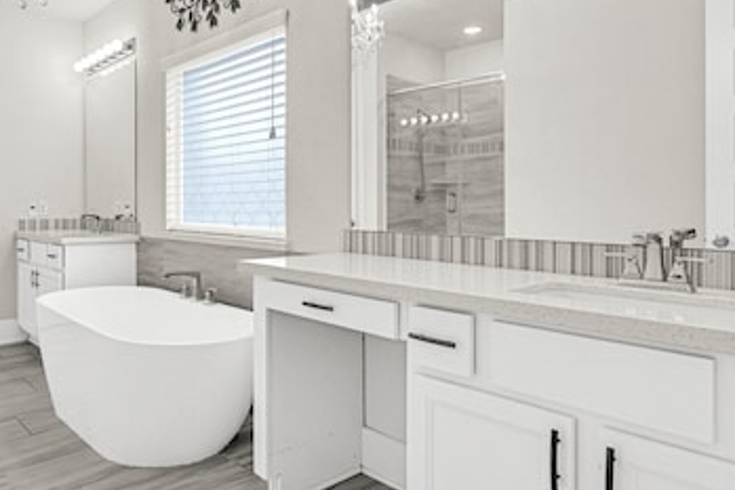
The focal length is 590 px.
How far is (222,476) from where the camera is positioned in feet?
7.45

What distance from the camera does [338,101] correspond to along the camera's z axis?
245cm

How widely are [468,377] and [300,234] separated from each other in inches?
52.3

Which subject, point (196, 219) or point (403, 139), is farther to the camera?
point (196, 219)

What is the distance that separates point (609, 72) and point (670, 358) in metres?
0.89

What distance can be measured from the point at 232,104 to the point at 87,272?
1409mm

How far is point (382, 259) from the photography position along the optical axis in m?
2.22

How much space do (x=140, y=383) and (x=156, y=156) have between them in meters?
1.79

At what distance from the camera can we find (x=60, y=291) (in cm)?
329

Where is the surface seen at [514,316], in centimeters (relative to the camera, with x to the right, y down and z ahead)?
(30, 15, 139)

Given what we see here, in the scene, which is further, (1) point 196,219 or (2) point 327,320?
(1) point 196,219

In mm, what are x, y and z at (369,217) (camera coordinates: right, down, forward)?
(-8, -112, 2377)

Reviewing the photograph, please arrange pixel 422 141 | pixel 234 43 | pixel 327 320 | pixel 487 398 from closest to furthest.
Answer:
pixel 487 398, pixel 327 320, pixel 422 141, pixel 234 43

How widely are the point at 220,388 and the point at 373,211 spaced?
2.98 feet

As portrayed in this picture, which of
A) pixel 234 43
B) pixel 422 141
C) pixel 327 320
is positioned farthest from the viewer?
pixel 234 43

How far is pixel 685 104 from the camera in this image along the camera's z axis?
5.40 feet

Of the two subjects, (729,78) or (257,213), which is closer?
(729,78)

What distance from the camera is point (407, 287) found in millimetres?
1586

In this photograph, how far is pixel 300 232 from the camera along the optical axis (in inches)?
105

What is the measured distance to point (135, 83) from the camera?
3665 mm

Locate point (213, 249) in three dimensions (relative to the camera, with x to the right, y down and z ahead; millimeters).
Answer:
(-836, 22, 3111)

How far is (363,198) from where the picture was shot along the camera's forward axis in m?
2.39

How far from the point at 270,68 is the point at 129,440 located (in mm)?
1767
